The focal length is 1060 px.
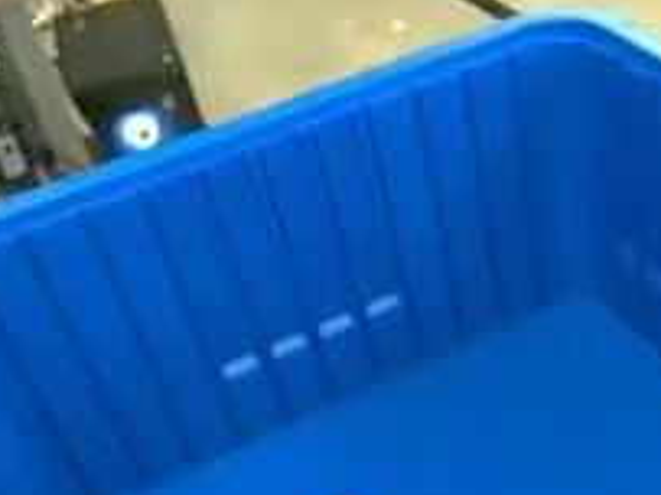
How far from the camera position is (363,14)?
12.811ft

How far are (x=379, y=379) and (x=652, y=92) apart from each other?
0.257 m

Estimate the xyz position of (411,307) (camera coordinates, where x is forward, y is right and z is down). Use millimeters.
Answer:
(692, 54, 40)

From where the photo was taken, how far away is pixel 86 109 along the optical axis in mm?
2415

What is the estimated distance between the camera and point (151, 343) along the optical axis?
0.637m

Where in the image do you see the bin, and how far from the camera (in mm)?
(535, 405), 653 mm

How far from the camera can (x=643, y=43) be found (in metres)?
0.598

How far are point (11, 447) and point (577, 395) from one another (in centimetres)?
33.4

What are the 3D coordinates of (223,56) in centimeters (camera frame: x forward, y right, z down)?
(383.4, -34.8, -64.1)

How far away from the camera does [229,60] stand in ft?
12.459

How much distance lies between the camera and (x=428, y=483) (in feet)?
2.032

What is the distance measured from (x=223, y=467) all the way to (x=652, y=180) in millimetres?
317

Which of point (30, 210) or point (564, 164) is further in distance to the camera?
point (564, 164)

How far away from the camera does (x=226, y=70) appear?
375.0 cm

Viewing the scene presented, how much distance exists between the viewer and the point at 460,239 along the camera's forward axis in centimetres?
68.6

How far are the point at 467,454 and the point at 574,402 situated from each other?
77 millimetres

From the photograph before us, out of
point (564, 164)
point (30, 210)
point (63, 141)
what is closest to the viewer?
point (30, 210)
